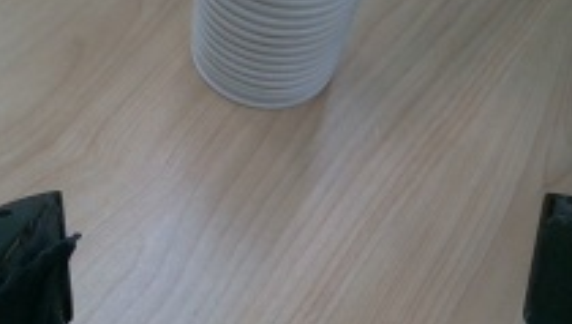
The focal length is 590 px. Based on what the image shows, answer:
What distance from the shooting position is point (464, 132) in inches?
11.64

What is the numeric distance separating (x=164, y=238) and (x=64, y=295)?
0.152 m

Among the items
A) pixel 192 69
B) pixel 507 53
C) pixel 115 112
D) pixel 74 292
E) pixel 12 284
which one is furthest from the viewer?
pixel 507 53

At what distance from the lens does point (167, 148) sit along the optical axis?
26.4 cm

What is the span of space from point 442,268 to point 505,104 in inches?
3.98

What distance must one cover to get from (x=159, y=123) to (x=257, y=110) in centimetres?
4.7

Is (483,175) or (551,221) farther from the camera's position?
(483,175)

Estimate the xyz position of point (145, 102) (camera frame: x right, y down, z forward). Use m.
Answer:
(-0.066, -0.028, 0.276)

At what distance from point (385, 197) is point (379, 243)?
2.4cm

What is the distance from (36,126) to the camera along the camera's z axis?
259 millimetres

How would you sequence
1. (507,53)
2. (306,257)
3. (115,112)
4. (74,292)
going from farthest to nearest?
1. (507,53)
2. (115,112)
3. (306,257)
4. (74,292)

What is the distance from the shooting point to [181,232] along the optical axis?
243mm

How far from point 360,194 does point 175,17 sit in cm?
13.1

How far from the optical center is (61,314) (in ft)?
0.287

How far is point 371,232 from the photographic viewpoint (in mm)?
258

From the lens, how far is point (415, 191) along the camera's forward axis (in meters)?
0.273

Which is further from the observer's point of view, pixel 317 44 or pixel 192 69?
pixel 192 69

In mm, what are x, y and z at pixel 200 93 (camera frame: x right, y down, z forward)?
(-41, -32, 283)

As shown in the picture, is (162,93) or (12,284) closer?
(12,284)

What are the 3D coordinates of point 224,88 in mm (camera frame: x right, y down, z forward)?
(-29, -34, 280)

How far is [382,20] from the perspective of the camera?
32.7 cm

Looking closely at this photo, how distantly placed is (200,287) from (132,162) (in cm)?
6.6

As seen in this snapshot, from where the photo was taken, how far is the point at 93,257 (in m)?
0.231
